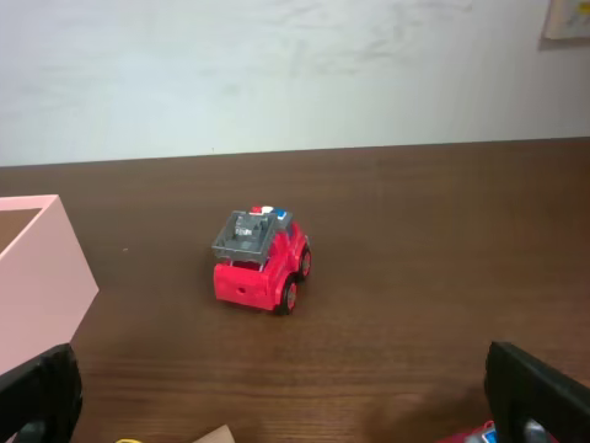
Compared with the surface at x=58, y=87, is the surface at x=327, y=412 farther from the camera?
no
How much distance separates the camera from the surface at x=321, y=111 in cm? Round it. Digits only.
59
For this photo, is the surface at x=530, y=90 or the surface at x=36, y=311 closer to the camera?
surface at x=36, y=311
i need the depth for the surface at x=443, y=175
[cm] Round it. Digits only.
53
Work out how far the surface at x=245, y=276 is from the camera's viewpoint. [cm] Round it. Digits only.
30
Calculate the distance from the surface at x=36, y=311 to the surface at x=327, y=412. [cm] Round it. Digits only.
22
